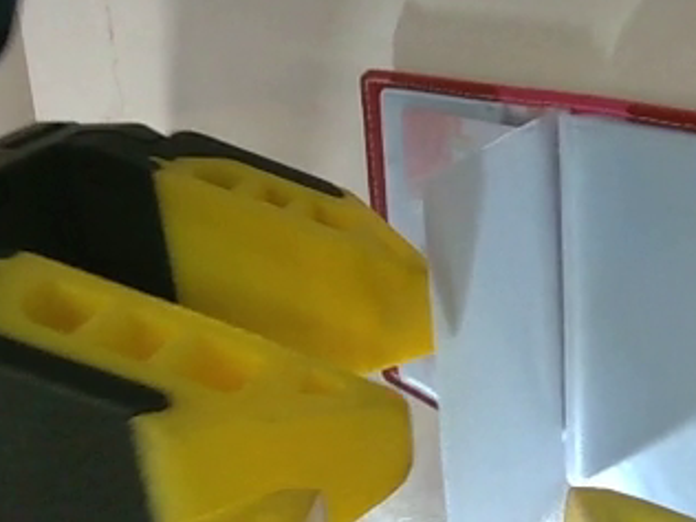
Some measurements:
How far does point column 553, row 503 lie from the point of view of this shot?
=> 223mm.
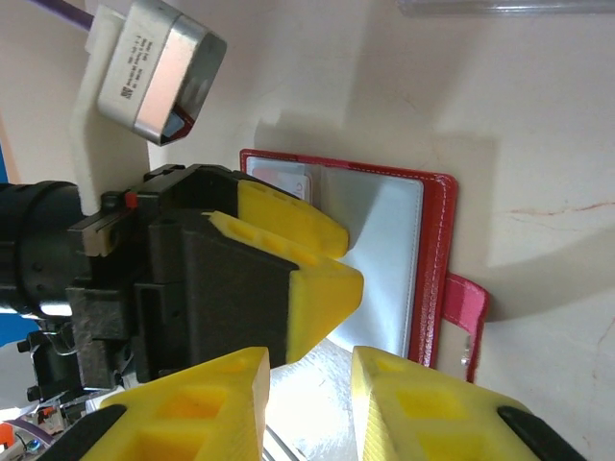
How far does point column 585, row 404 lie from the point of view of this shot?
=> 125mm.
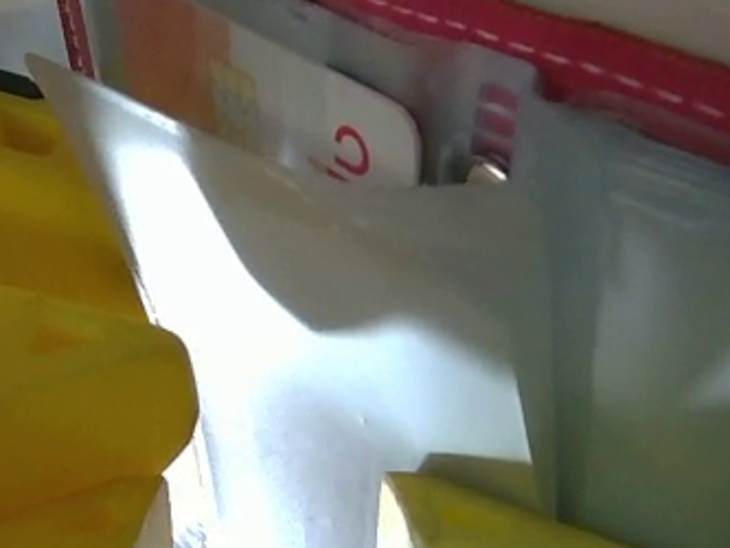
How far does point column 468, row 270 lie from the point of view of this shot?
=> 74mm.
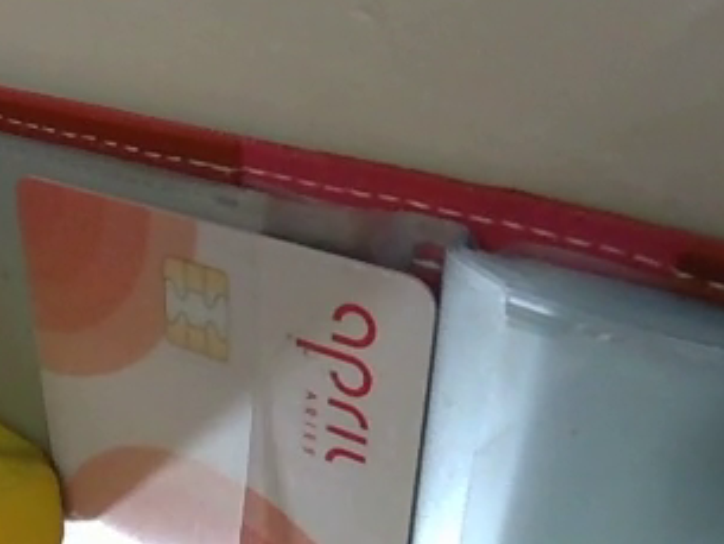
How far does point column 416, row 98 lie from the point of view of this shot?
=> 88mm.
